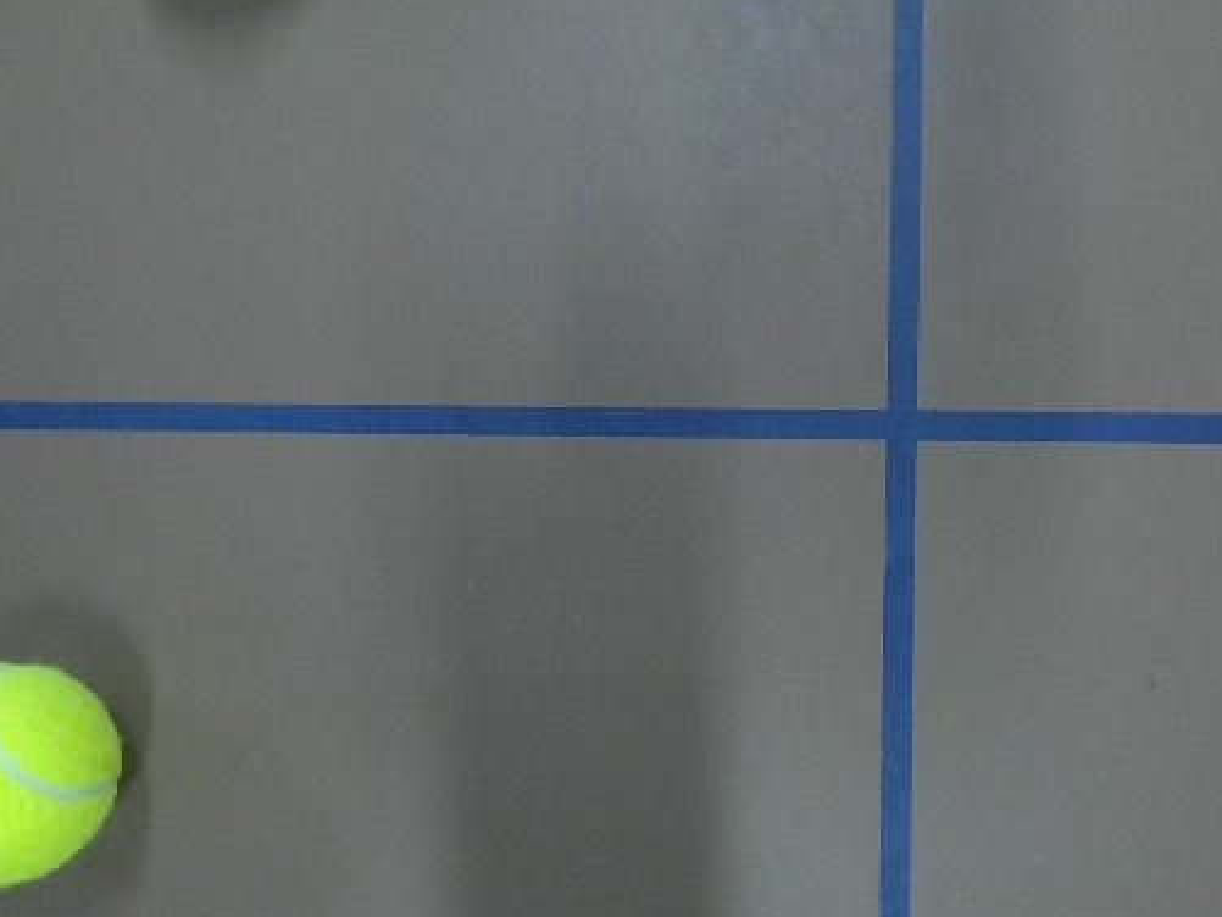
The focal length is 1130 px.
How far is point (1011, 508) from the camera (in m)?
0.37
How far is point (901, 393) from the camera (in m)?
0.38
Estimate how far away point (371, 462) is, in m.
0.39
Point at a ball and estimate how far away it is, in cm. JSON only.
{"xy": [30, 742], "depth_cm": 33.5}
